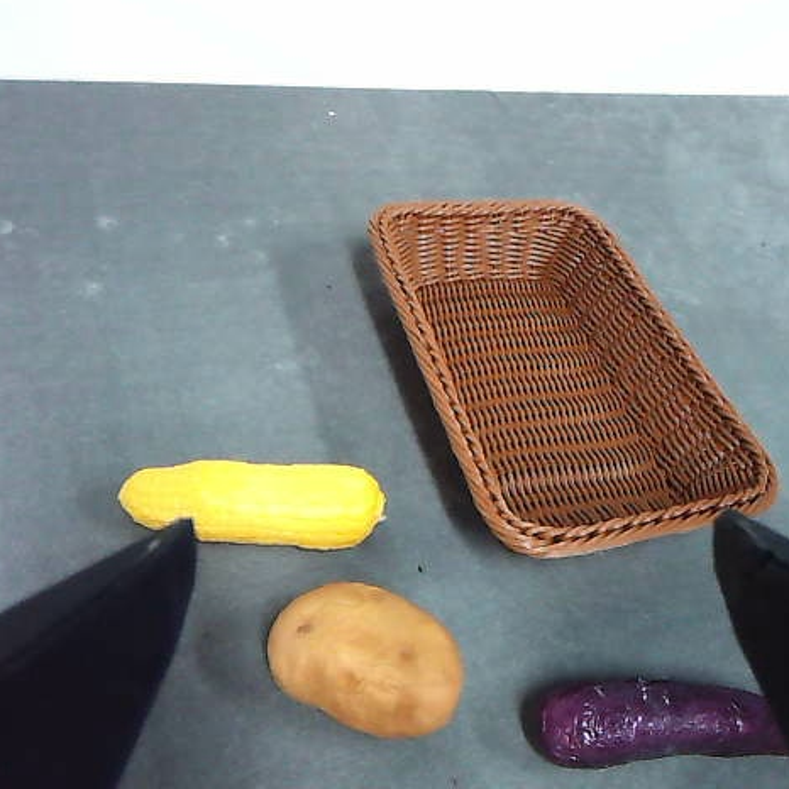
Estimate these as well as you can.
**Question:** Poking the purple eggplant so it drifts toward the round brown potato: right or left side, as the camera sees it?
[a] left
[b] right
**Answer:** [b] right

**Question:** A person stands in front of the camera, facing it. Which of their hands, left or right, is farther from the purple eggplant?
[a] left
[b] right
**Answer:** [b] right

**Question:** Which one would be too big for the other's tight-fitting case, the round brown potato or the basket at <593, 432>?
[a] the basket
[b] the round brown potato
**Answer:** [a] the basket

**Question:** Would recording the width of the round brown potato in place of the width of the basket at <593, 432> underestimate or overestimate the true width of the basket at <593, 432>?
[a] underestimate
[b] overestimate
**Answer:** [a] underestimate

